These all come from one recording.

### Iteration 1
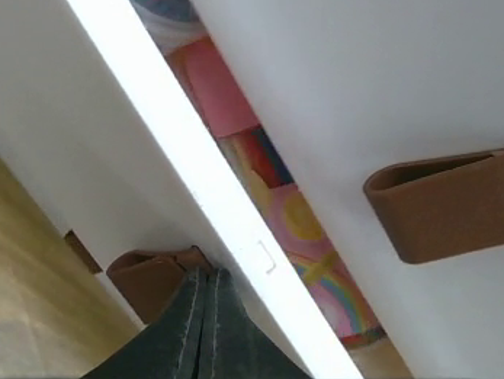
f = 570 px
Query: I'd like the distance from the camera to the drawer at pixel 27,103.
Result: 16.7 centimetres
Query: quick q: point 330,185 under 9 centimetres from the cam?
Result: no
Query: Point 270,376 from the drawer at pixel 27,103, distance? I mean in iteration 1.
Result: 12.3 centimetres
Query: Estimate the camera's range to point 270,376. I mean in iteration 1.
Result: 8.0 centimetres

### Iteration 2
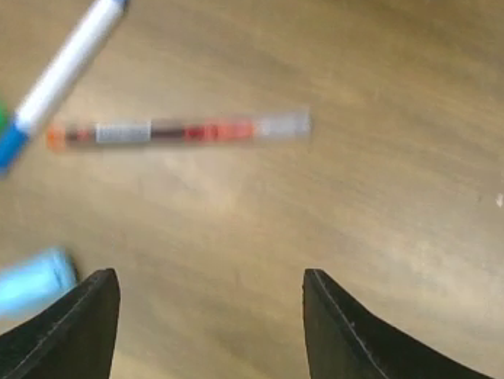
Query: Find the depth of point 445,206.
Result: 30.0 centimetres
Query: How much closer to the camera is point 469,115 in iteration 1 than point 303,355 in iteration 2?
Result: 18.5 centimetres
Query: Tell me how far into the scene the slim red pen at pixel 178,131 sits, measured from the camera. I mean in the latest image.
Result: 30.4 centimetres

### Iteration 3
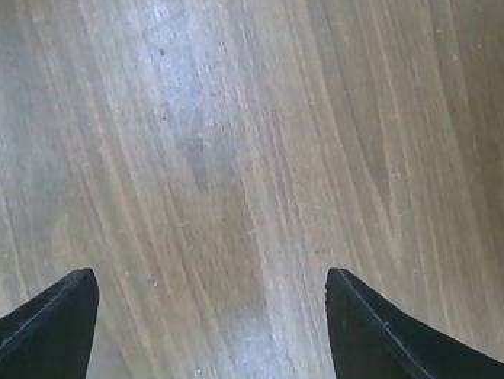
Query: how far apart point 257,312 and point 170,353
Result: 4.3 centimetres
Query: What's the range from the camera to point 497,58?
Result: 27.3 centimetres
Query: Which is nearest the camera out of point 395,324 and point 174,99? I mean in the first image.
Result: point 174,99
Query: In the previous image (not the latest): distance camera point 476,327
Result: 29.4 centimetres
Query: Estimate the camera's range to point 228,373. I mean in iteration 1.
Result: 8.0 centimetres
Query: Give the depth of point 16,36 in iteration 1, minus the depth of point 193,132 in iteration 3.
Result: -11.2 centimetres
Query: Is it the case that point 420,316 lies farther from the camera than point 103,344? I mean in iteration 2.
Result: yes
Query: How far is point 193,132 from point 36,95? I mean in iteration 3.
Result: 7.0 centimetres
